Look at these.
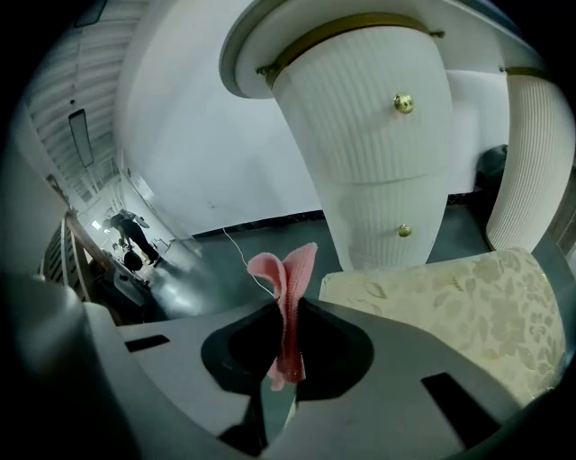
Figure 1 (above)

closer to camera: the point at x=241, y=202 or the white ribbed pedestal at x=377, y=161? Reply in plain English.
That would be the white ribbed pedestal at x=377, y=161.
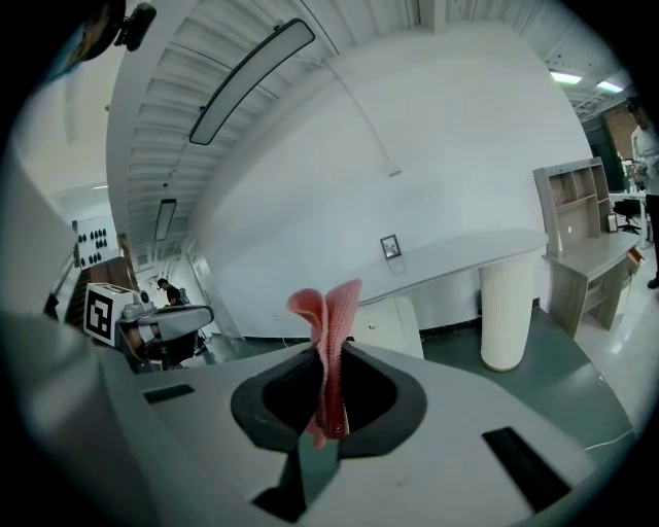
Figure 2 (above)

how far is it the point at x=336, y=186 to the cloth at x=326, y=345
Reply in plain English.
It's about 120.9 cm.
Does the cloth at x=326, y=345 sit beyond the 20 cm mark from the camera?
No
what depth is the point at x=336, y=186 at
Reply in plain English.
That's 111.2 cm.
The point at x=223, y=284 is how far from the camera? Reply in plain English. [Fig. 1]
Estimated at 101.5 cm.
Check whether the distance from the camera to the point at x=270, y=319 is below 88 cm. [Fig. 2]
No
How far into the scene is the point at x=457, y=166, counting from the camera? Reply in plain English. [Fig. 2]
It's 73.3 cm away.
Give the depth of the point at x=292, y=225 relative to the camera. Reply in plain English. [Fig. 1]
Roughly 108.4 cm from the viewpoint.
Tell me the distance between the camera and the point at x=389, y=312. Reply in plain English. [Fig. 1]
Estimated at 10.4 cm.
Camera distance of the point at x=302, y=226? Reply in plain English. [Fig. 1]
102.9 cm from the camera.
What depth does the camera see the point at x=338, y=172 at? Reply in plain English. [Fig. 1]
Depth: 22.1 cm.
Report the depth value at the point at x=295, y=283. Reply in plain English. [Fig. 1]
Looks like 9.6 cm.
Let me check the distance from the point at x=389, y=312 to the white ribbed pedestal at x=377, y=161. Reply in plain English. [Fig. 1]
Best guess: 19.5 cm.
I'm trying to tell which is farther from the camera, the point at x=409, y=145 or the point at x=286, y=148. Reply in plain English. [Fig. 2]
The point at x=286, y=148 is further away.
